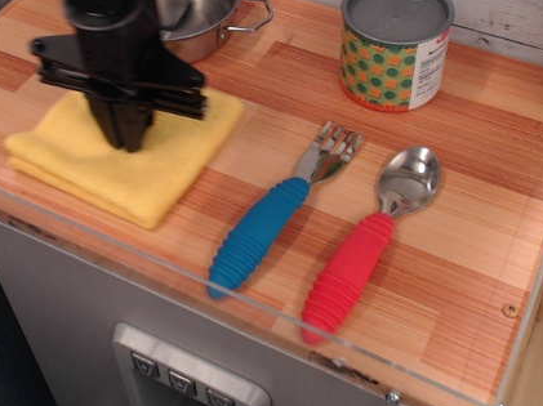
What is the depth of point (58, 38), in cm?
44.5
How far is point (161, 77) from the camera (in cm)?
42.3
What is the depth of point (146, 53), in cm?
43.6
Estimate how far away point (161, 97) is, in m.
0.439
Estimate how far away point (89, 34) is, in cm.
40.5
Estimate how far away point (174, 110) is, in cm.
44.2
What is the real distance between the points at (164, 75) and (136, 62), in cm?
1.7
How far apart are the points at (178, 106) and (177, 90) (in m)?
0.010
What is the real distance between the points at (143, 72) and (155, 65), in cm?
0.8
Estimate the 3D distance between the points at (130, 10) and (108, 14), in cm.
1.1
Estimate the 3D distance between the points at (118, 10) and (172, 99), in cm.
6.8
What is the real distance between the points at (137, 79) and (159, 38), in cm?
3.3
